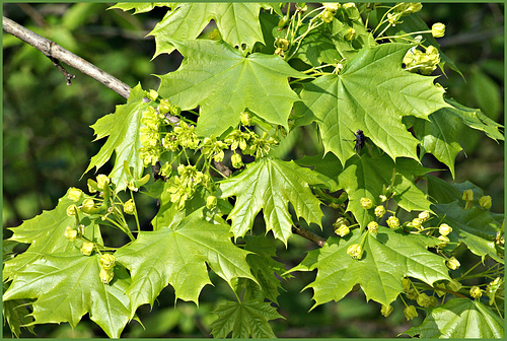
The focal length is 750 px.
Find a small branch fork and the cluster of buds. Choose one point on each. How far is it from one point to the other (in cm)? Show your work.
Small branch fork: at (106, 80), depth ~ 60.0 cm
Cluster of buds: at (422, 60), depth ~ 51.8 cm
Difference in the image plane ~ 23.4 cm
Depth difference = 60.0 - 51.8 = 8.2 cm
Straight-line distance = sqrt(difference in the image plane**2 + depth difference**2) = sqrt(23.4**2 + 8.2**2) = 24.8 cm
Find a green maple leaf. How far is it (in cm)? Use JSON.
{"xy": [373, 265], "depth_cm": 51.3}
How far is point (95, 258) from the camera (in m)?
0.521
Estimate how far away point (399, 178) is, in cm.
53.3
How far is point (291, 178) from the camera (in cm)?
50.9
